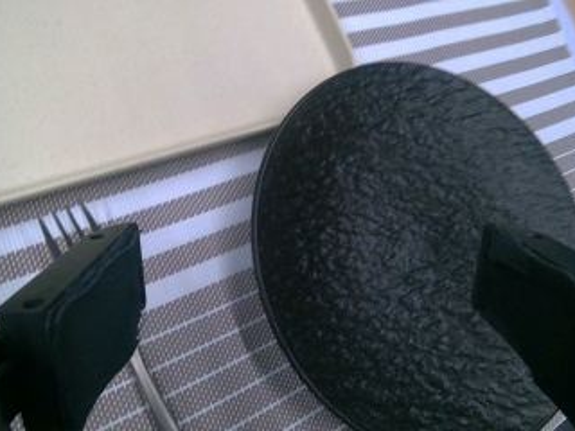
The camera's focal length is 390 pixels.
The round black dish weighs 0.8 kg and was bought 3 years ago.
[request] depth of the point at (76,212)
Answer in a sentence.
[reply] It's 172 millimetres away.
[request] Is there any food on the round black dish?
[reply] No, it's empty
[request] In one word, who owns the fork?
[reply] Unknown
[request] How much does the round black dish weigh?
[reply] The round black dish weighs 0.8 kg.
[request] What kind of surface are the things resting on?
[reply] A grey and white striped woven cloth
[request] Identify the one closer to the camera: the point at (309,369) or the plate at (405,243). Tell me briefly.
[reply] The point at (309,369), I think.
